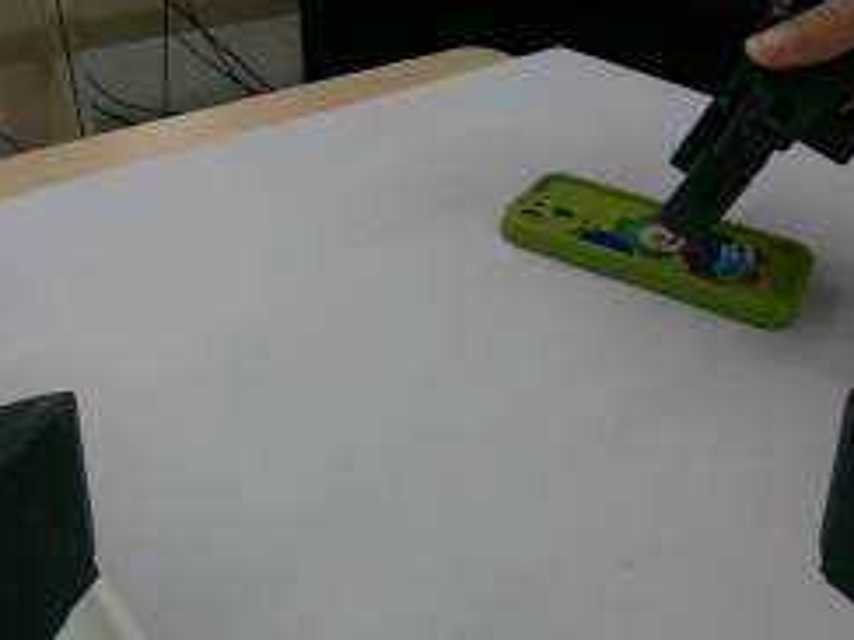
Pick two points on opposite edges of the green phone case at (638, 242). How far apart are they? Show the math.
Real size ≈ 15.1 cm
Opposite edges: (511, 204), (802, 291)
Size in the image = √((802 − 511)² + (291 − 204)²) = 304 px
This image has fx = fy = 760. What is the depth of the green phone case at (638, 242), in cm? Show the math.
Depth = focal length × real size ÷ size in the image = 760 × 15.1 ÷ 304 = 37.8 cm
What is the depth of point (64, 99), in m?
1.666
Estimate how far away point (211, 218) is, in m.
0.404
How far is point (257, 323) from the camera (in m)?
0.334
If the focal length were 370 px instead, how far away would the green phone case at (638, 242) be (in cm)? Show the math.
Depth = focal length × real size ÷ size in the image = 370 × 15.1 ÷ 304 = 18.4 cm
